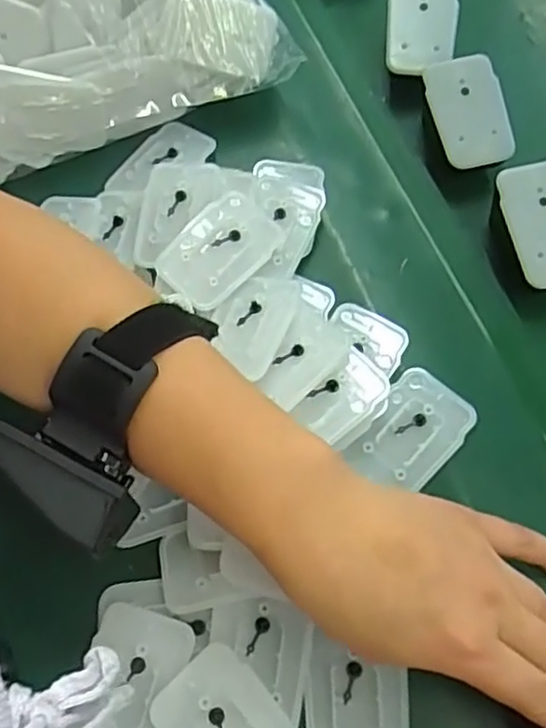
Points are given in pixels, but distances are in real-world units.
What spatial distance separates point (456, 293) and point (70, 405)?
218 mm

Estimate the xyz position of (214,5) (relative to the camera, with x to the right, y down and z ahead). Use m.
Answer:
(-0.034, -0.209, 0.389)

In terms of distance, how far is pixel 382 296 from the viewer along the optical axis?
0.38 meters

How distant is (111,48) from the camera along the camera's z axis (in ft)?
1.34

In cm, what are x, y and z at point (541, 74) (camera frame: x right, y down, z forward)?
(17.4, -18.7, 43.6)

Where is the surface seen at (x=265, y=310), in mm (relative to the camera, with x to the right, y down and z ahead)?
(-4, -28, 360)

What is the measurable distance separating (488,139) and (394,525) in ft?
0.80

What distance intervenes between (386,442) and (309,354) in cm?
5.9

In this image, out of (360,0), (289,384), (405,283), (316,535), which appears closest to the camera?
(316,535)

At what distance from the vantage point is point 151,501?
0.34 meters

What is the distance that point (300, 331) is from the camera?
35.3cm

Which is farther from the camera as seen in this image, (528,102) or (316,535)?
(528,102)

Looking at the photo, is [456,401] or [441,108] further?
[441,108]

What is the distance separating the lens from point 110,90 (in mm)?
399

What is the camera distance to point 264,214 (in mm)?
386

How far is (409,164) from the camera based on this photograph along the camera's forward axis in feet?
1.43

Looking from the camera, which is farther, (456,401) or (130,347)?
(456,401)

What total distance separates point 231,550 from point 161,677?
0.202ft

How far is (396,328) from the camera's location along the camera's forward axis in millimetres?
371

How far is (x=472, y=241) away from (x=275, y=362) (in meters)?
0.15

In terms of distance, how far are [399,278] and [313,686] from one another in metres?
0.21

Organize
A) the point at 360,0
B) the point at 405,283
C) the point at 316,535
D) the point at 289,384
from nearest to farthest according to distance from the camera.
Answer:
the point at 316,535
the point at 289,384
the point at 405,283
the point at 360,0

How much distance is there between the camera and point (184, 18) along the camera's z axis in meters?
0.39
